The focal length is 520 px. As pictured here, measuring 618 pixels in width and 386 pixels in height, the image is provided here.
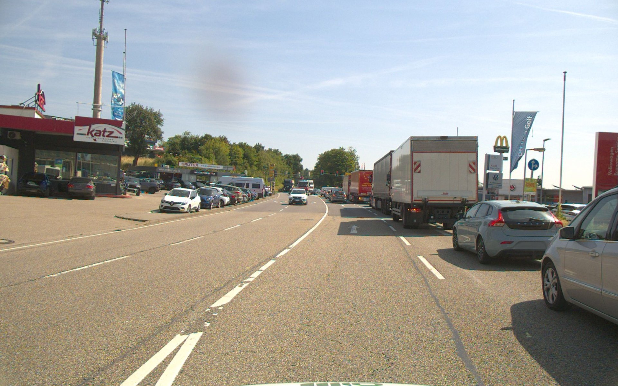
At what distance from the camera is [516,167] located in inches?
1352

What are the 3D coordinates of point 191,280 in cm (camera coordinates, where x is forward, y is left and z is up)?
(890, 209, -149)

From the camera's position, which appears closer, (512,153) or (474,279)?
(474,279)

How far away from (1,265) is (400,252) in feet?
30.1

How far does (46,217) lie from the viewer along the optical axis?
70.6ft

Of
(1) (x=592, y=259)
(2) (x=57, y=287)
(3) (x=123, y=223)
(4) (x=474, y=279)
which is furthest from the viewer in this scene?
(3) (x=123, y=223)

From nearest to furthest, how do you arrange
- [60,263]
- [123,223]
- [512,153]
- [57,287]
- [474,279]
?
1. [57,287]
2. [474,279]
3. [60,263]
4. [123,223]
5. [512,153]

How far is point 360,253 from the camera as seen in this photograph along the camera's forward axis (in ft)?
43.5

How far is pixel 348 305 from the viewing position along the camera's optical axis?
710cm

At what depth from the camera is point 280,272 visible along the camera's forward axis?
10.00 m

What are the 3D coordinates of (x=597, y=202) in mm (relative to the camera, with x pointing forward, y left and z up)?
(6363, -3466, -148)

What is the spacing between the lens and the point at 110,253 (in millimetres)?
12769

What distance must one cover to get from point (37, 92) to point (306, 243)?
32.3 metres

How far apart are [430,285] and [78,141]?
30.2 meters

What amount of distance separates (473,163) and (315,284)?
13218mm

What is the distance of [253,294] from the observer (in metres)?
7.78

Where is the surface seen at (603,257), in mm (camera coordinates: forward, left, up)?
(5744, -3195, -714)

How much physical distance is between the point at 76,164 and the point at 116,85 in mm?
6270

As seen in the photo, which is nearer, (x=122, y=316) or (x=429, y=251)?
(x=122, y=316)

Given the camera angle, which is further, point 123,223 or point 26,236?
point 123,223

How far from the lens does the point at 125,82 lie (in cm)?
3919

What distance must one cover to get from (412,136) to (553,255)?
1362cm

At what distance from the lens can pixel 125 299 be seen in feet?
24.1
